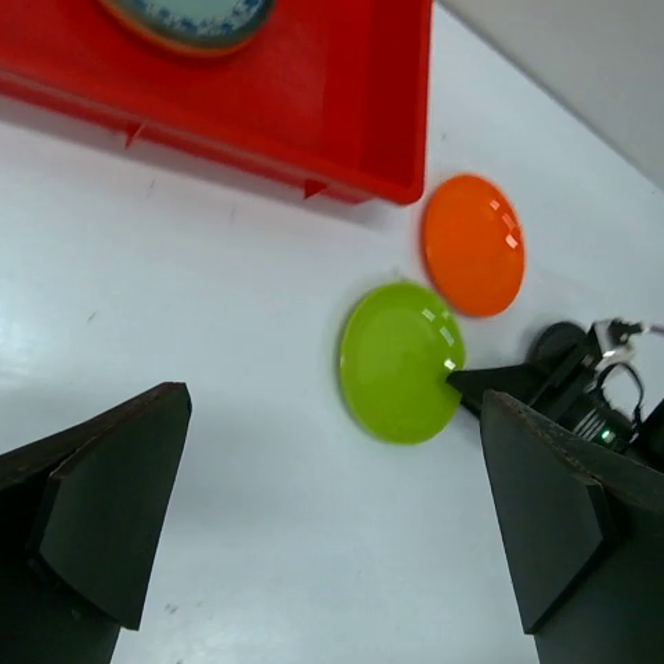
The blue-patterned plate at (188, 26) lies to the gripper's left.
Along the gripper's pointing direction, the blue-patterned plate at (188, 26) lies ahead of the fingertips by 33 centimetres.
